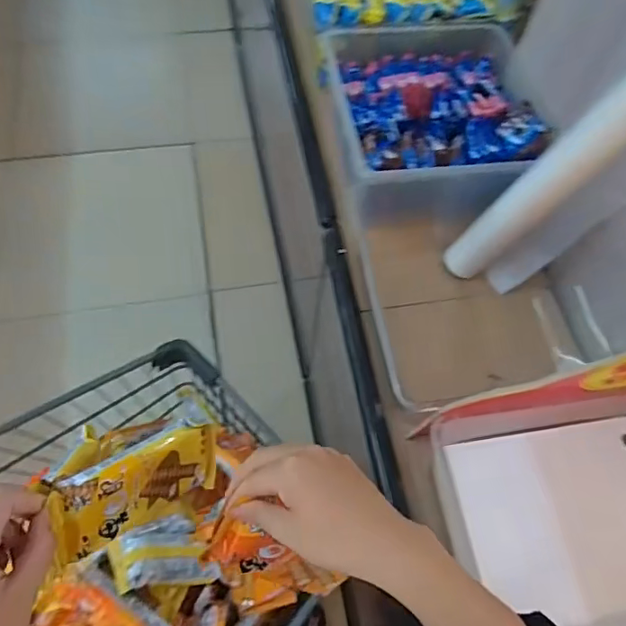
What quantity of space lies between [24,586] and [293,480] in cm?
16.1

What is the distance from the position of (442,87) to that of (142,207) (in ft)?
3.84

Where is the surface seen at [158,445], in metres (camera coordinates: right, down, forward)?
(-0.116, 0.100, 0.391)

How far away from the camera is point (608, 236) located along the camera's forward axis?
63.0 centimetres

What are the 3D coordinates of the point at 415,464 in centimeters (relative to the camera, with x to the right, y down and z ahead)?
(12.7, 18.9, 64.9)

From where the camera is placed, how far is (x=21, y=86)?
2011 mm

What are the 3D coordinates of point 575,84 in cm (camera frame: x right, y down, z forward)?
(34.0, -29.7, 67.5)

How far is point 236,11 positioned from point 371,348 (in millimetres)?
1898

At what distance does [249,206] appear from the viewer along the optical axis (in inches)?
66.67

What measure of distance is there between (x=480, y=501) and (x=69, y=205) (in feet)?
5.06

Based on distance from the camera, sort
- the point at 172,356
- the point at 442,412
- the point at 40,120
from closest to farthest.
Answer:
the point at 442,412, the point at 172,356, the point at 40,120

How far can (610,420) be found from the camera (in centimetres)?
62.1

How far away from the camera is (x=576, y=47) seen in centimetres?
66.3

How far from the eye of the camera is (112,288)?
1555 mm

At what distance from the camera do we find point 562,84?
699mm

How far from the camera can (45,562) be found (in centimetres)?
30.7

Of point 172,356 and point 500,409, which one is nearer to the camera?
point 500,409

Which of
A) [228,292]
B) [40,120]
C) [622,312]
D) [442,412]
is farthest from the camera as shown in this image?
[40,120]

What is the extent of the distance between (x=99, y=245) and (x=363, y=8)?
3.726ft

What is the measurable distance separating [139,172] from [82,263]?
383 millimetres

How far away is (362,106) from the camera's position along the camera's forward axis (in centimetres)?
77.6

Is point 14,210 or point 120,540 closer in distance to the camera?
point 120,540

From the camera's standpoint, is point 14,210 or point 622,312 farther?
point 14,210
